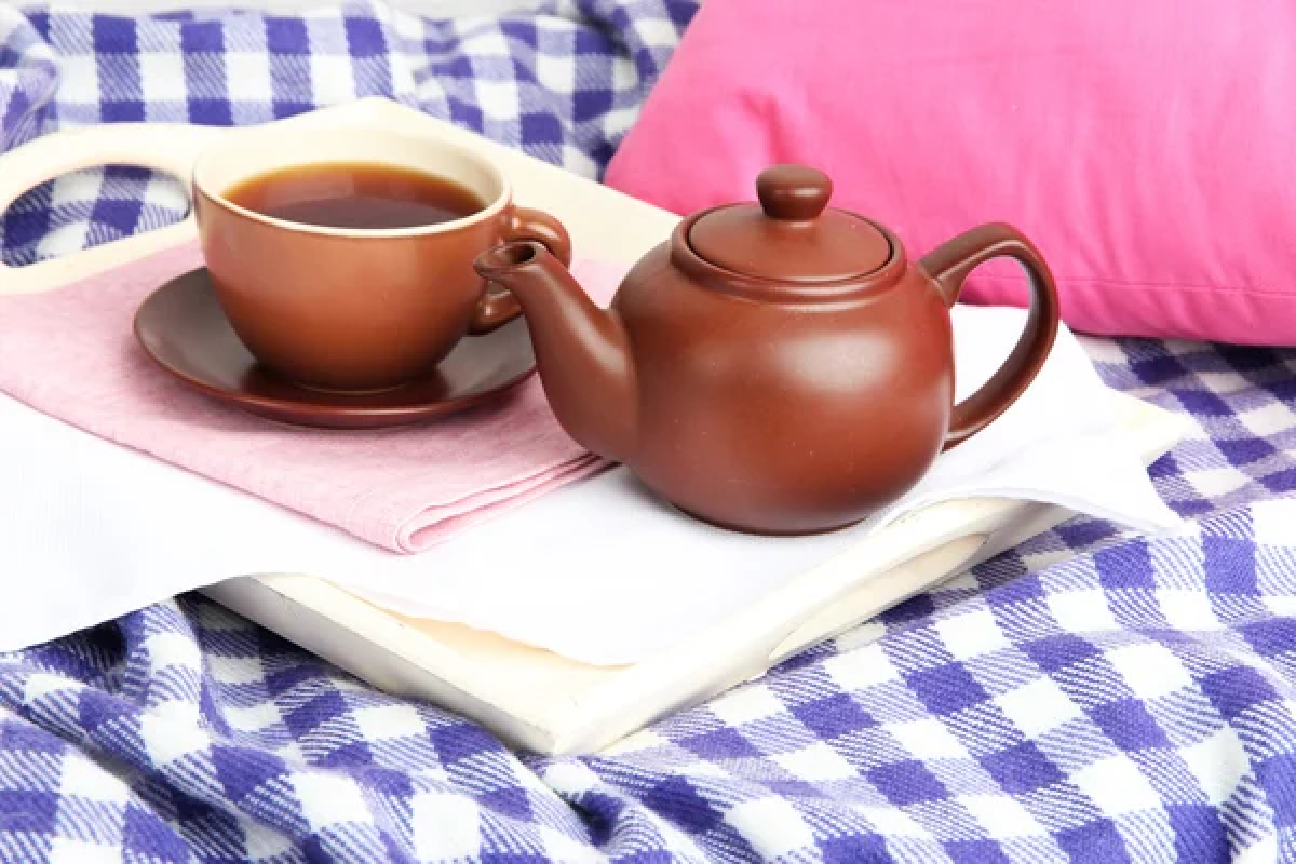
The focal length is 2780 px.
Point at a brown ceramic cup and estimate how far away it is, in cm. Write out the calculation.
Location: (357, 273)
Edge pixels: (201, 247), (569, 260)
Size in pixels = sqrt((569 - 201)**2 + (260 - 247)**2) = 368 px
Actual size ~ 13.2 cm
Distance = focal length * actual size / size in pixels = 2780 * 13.2 / 368 = 99.7 cm
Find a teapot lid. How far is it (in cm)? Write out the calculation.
Location: (789, 232)
Edge pixels: (694, 225), (888, 243)
Size in pixels = sqrt((888 - 694)**2 + (243 - 225)**2) = 195 px
Actual size ~ 6.6 cm
Distance = focal length * actual size / size in pixels = 2780 * 6.6 / 195 = 94.1 cm
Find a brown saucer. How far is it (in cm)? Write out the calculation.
Location: (264, 394)
Edge pixels: (139, 338), (528, 376)
Size in pixels = sqrt((528 - 139)**2 + (376 - 338)**2) = 391 px
Actual size ~ 14.7 cm
Distance = focal length * actual size / size in pixels = 2780 * 14.7 / 391 = 104.5 cm
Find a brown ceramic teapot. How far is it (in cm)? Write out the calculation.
Location: (774, 357)
Edge pixels: (536, 357), (1046, 353)
Size in pixels = sqrt((1046 - 536)**2 + (357 - 353)**2) = 510 px
Actual size ~ 17.3 cm
Distance = focal length * actual size / size in pixels = 2780 * 17.3 / 510 = 94.3 cm
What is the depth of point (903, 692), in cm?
94.1
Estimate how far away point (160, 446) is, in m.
0.991
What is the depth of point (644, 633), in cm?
91.5
